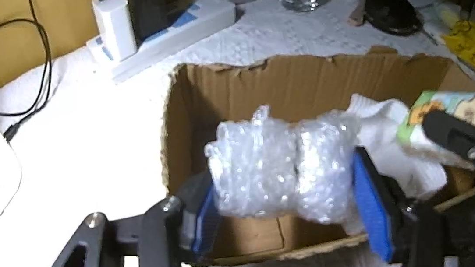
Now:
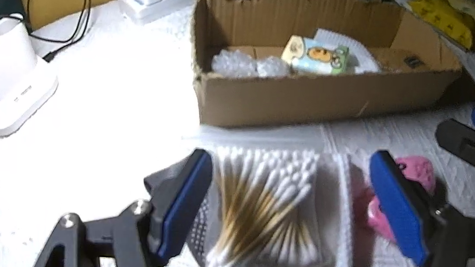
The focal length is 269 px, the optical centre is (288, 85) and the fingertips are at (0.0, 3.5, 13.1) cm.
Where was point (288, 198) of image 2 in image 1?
out of view
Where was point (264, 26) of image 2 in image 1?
[273, 97]
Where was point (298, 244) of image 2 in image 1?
out of view
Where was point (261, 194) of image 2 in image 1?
out of view
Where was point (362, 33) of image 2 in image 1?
[400, 89]
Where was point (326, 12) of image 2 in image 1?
[358, 74]
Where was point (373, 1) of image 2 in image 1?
[416, 57]
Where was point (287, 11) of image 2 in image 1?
[305, 77]
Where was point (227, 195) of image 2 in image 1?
out of view
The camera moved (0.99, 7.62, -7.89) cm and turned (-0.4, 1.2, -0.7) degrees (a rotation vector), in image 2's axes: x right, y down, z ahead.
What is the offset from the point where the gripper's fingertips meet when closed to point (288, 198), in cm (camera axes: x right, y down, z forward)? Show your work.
Same point in image 1: out of view, so can't triangulate
Estimated depth ≈ 13.1 cm
Right of the camera ≈ 0.0 cm
Down from the camera ≈ 5.8 cm
Offset = (right, down, depth) − fingertips = (0.0, 5.8, 13.1) − (0.0, 3.5, 13.1) = (0.0, 2.3, 0.0) cm
Between the fingers? no
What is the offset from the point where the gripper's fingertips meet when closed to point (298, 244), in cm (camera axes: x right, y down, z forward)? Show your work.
Same point in image 1: out of view, so can't triangulate
Estimated depth ≈ 12.6 cm
Right of the camera ≈ 0.5 cm
Down from the camera ≈ 8.5 cm
Offset = (right, down, depth) − fingertips = (0.5, 8.5, 12.6) − (0.0, 3.5, 13.1) = (0.5, 5.0, -0.5) cm
Between the fingers? no
